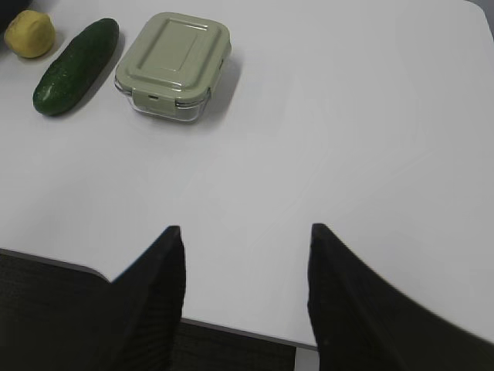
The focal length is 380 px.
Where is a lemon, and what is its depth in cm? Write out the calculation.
Location: (29, 34)
Edges: (14, 51), (49, 17)
Apparent span = sqrt((49 - 14)^2 + (51 - 17)^2) = 49 px
Physical span: about 6.0 cm
Depth = focal length * physical span / apparent span = 380 * 6.0 / 49 = 46.5 cm
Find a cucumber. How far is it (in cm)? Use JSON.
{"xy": [71, 75], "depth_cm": 42.0}
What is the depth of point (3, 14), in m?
0.483
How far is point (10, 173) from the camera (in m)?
0.383
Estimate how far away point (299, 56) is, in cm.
51.6
